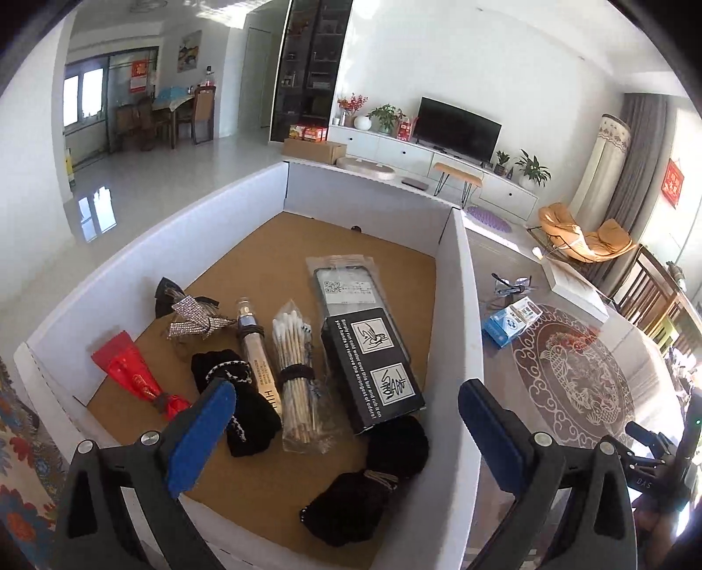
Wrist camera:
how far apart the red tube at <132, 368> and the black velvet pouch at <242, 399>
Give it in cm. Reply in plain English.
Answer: Close to 10.4 centimeters.
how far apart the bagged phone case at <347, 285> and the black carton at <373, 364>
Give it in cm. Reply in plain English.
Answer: Close to 14.8 centimeters.
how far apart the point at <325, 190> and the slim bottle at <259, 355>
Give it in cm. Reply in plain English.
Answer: Close to 31.2 centimeters.
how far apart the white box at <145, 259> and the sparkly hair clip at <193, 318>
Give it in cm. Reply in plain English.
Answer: Close to 8.8 centimeters.
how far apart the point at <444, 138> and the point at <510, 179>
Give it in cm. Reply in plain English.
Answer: Close to 82.8 centimeters.
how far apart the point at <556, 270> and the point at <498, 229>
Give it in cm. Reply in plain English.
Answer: Close to 186.0 centimeters.
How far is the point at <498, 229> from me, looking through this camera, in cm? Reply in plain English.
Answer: The depth is 205.4 centimeters.
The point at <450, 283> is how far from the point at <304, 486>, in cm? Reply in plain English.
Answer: roughly 25.8 centimeters
